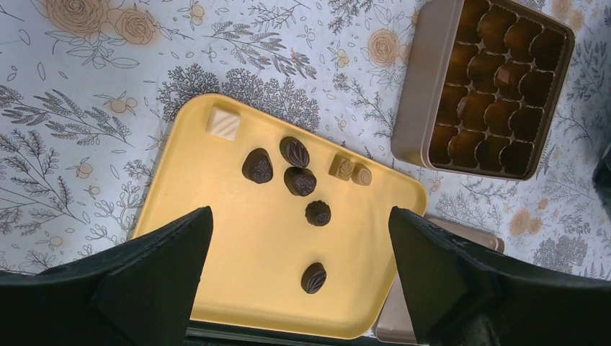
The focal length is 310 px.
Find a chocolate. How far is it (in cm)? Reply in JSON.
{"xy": [257, 171], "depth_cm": 30.0}
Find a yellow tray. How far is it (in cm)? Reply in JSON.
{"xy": [266, 244], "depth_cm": 33.6}
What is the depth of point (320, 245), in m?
0.36
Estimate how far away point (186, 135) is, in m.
0.28
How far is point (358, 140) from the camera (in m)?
0.35
